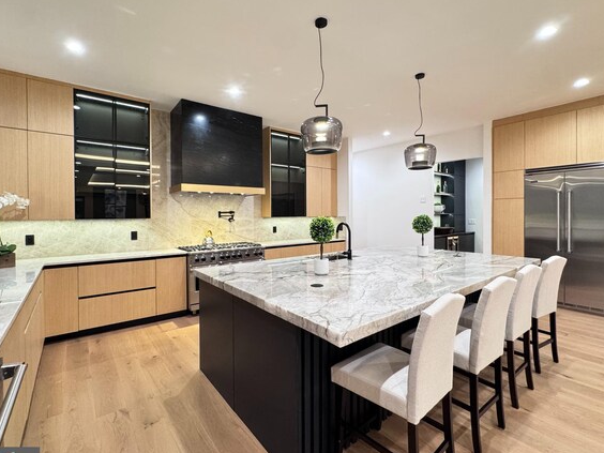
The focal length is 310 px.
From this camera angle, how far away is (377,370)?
61.5 inches

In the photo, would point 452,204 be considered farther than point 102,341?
Yes

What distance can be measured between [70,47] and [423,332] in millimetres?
3420

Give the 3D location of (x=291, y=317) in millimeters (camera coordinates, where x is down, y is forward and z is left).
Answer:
(413, 1417, 46)

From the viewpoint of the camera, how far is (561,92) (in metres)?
3.77

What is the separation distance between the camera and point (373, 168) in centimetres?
703

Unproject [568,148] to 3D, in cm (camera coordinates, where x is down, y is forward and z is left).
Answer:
(-106, 418, -360)

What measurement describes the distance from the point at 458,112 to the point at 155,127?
4.35 metres

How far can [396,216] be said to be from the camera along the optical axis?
658 centimetres

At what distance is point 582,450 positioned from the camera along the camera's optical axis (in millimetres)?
1791

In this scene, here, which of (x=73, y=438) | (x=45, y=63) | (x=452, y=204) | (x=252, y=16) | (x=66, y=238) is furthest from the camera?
(x=452, y=204)

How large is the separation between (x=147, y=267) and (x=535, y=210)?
17.5ft

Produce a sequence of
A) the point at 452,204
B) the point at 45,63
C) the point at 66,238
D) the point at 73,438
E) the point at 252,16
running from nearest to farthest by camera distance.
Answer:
the point at 73,438 → the point at 252,16 → the point at 45,63 → the point at 66,238 → the point at 452,204

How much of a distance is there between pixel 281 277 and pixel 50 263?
2485 mm

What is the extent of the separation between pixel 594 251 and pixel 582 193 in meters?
0.76

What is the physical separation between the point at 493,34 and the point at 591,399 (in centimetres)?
286

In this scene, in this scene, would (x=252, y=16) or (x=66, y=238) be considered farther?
(x=66, y=238)

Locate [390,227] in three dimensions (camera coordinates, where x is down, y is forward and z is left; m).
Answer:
(0.01, 6.74, -1.93)

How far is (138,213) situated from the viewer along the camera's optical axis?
3.85 m

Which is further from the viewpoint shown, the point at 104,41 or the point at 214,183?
the point at 214,183

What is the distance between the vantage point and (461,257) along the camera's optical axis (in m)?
3.11

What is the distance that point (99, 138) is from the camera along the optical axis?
3493 mm

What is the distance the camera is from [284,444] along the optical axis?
5.37 feet
